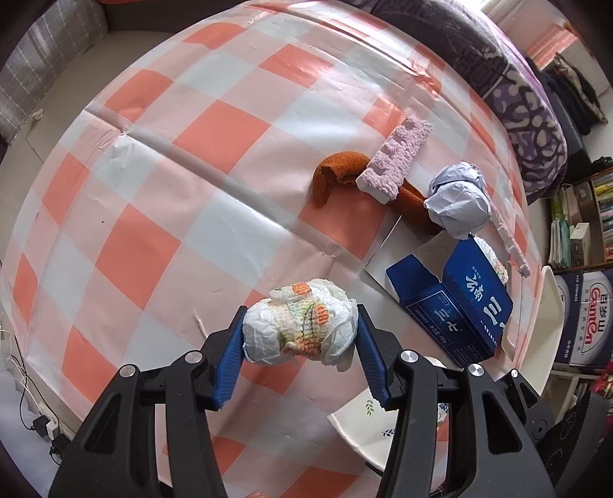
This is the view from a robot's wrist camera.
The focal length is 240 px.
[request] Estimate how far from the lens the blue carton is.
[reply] Around 13.8 centimeters.
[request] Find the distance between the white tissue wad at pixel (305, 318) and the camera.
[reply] Around 9.8 centimeters.
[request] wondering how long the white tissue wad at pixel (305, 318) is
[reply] Around 5.0 centimeters.
